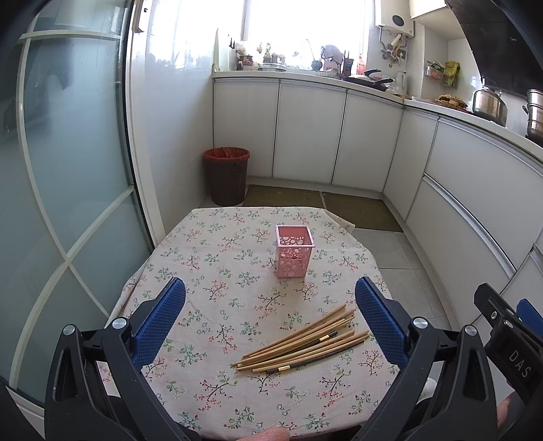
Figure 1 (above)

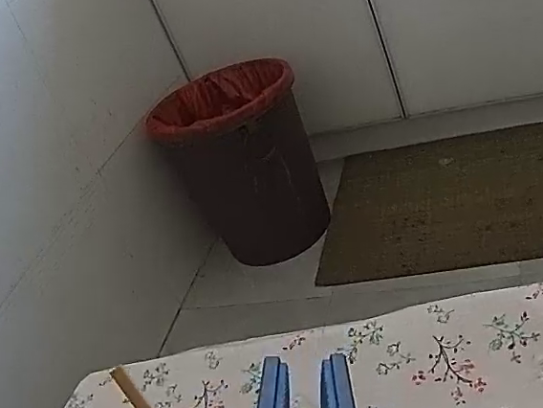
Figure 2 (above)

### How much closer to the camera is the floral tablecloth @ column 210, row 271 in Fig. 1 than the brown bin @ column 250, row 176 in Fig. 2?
459 millimeters

